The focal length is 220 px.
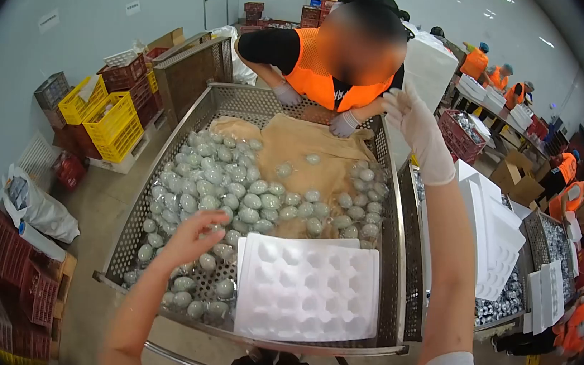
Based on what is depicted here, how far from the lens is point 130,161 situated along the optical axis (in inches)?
67.40

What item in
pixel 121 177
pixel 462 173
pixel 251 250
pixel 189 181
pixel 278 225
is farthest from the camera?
pixel 121 177

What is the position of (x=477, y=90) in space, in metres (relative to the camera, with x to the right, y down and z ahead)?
(2.520, -1.257, 1.985)

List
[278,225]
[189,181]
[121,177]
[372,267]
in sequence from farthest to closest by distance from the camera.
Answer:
1. [121,177]
2. [278,225]
3. [189,181]
4. [372,267]

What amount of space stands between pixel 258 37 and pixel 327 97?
328mm

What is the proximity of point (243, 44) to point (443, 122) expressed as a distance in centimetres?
191.2

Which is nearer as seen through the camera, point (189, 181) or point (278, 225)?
point (189, 181)

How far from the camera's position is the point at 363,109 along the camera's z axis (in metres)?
0.783

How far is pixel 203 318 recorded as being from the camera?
0.490 m

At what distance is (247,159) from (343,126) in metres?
0.402

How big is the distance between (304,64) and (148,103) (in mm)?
2116

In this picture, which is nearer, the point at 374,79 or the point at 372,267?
the point at 372,267

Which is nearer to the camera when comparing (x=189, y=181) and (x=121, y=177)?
(x=189, y=181)

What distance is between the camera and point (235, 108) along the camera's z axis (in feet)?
3.316

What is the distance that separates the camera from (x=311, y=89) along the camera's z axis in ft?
2.441

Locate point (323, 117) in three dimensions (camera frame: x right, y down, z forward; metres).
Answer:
(0.145, -0.296, 0.968)

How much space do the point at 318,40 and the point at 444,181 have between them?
459 mm

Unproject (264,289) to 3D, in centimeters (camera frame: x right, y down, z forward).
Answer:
(-6.9, 26.9, 50.4)

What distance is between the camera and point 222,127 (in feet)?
2.943

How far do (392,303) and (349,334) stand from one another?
0.164m

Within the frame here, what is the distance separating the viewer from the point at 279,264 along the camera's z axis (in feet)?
1.673

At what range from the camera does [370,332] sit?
1.504 ft

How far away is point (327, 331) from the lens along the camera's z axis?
455mm
